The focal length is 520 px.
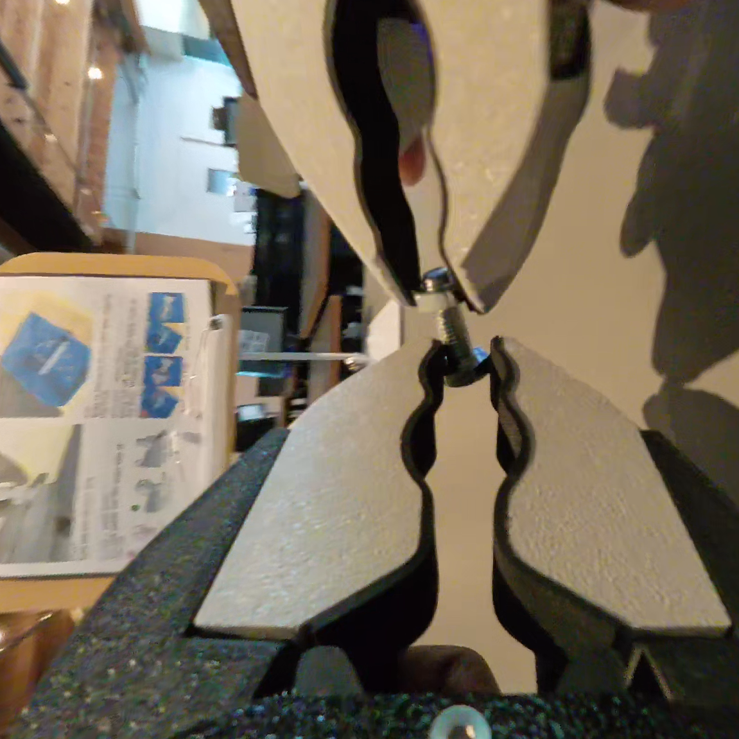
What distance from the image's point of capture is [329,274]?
6.448 feet

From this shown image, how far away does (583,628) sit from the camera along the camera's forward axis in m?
0.060

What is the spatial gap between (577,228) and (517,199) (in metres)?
0.113

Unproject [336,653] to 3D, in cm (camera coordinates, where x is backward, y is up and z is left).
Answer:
(-6.1, -3.3, 0.3)

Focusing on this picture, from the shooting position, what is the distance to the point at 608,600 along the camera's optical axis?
61mm

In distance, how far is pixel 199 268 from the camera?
1.894 ft

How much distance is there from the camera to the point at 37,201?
4.411m

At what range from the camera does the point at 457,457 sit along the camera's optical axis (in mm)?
310

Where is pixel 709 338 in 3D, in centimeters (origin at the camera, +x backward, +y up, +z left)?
(-12.6, 0.8, -9.3)

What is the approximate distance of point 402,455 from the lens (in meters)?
0.090

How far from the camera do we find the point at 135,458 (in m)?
0.544

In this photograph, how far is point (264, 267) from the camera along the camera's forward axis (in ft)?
8.505

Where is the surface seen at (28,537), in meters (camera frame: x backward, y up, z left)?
(-0.535, -0.156, 0.298)
